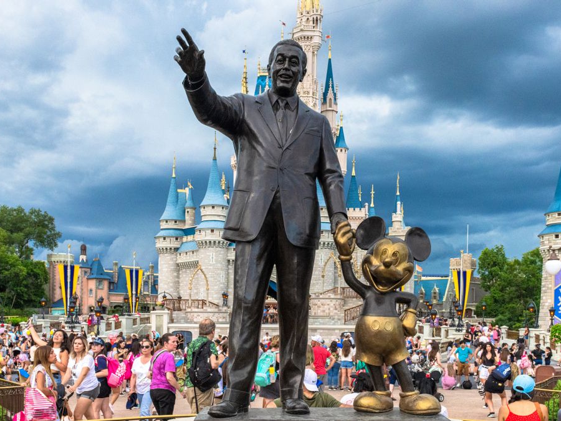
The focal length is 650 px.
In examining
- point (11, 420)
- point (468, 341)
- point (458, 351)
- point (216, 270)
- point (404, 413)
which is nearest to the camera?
point (404, 413)

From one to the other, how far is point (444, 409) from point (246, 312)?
200cm

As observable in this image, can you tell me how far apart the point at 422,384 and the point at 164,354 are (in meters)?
5.83

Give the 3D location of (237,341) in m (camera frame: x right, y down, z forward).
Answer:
(-0.29, 0.86, 4.29)

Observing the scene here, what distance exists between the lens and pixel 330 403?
574 centimetres

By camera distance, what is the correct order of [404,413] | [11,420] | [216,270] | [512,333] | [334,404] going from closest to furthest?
[404,413]
[334,404]
[11,420]
[512,333]
[216,270]

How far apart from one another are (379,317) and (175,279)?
54.7 metres

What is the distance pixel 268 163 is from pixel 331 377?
1241 centimetres

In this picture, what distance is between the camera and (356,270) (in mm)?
56126

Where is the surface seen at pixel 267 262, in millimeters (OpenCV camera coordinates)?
(-91, 353, 4398)

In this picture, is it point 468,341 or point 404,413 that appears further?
point 468,341

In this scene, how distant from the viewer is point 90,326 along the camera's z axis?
33.4 m

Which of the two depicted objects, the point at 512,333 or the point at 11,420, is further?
the point at 512,333

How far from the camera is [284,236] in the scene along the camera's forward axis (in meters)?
4.35

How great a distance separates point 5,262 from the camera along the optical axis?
174 ft

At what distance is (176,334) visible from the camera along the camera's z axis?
9.30 m

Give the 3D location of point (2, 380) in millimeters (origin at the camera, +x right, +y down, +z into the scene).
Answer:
(-3544, 2167, 8190)

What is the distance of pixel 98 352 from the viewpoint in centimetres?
932

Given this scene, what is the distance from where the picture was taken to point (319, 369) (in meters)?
11.8

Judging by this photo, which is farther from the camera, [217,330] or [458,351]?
[217,330]

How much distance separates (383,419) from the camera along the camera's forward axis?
4.03 meters

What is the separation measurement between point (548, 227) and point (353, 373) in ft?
116

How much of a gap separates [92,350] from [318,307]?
39333 millimetres
